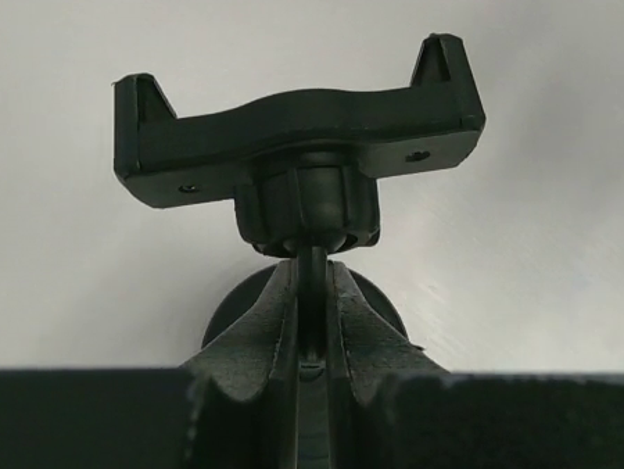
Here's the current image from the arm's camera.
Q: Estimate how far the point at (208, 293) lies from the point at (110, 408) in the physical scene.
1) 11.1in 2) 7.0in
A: 1)
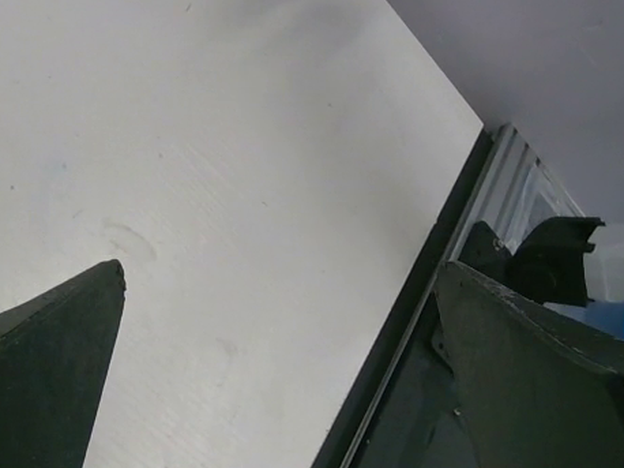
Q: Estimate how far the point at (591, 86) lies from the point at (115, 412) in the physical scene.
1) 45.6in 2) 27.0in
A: 2)
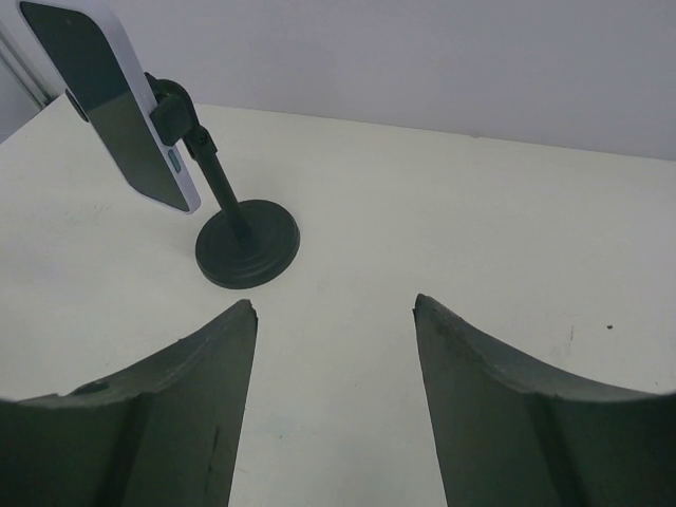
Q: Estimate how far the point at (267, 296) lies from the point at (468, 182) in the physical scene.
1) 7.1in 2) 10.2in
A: 2)
